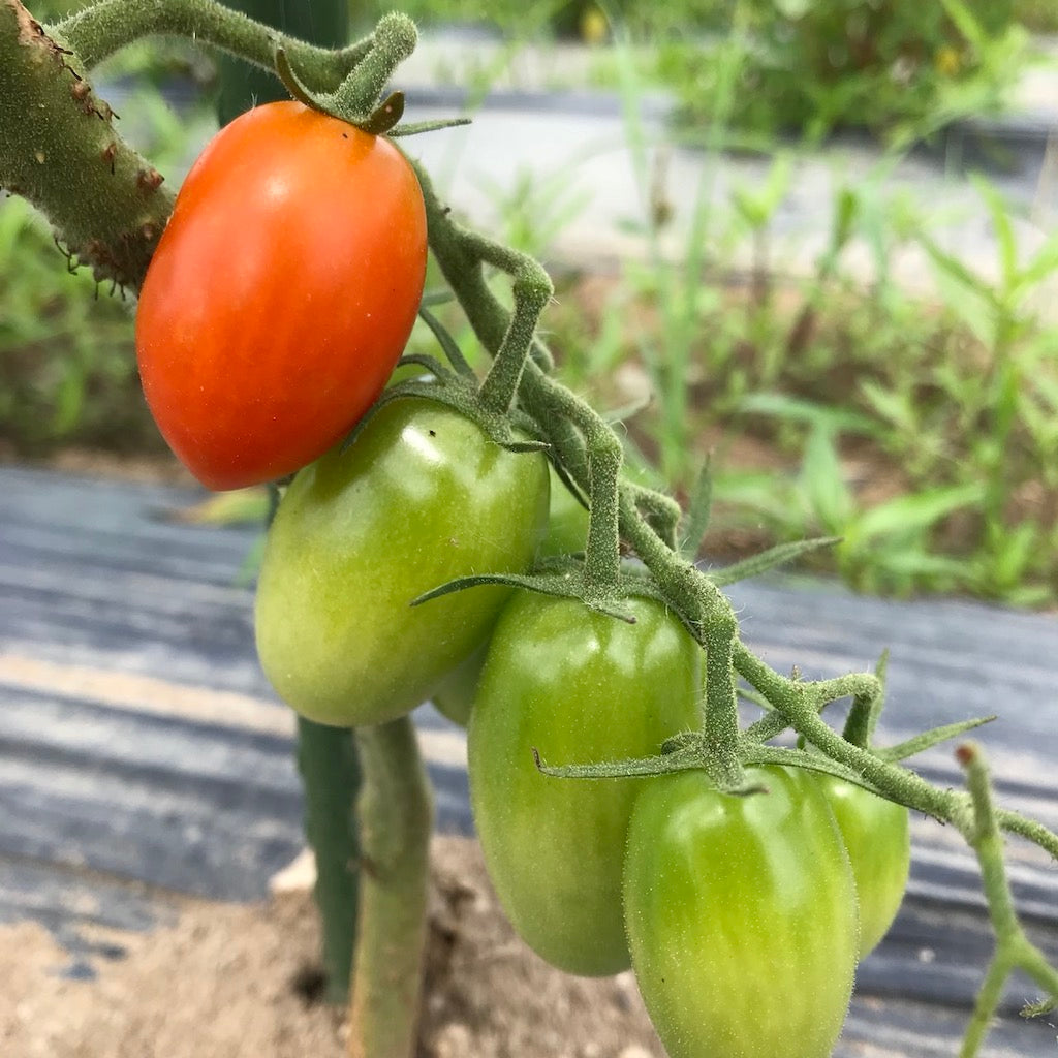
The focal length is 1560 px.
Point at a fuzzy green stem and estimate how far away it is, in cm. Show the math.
Position in the image: (721, 699)
Edges: (717, 615), (728, 786)
Size in pixels = √((728 - 717)² + (786 - 615)²) = 171 px
Real size ≈ 1.8 cm
Depth = focal length · real size / size in pixels = 1560 · 1.8 / 171 = 16.4 cm
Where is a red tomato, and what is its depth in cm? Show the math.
Position in the image: (279, 293)
Edges: (210, 487), (340, 122)
Size in pixels = √((340 - 210)² + (487 - 122)²) = 387 px
Real size ≈ 4.1 cm
Depth = focal length · real size / size in pixels = 1560 · 4.1 / 387 = 16.5 cm
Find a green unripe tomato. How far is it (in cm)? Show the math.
Position in the image: (572, 721)
Edges: (547, 960), (591, 614)
Size in pixels = √((591 - 547)² + (960 - 614)²) = 349 px
Real size ≈ 4.0 cm
Depth = focal length · real size / size in pixels = 1560 · 4.0 / 349 = 17.9 cm
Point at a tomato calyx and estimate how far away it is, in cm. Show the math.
Position in the image: (366, 84)
Edges: (290, 92), (466, 120)
Size in pixels = √((466 - 290)² + (120 - 92)²) = 178 px
Real size ≈ 1.9 cm
Depth = focal length · real size / size in pixels = 1560 · 1.9 / 178 = 16.7 cm
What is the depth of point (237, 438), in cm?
16.6
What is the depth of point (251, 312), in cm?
16.2
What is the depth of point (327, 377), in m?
0.17
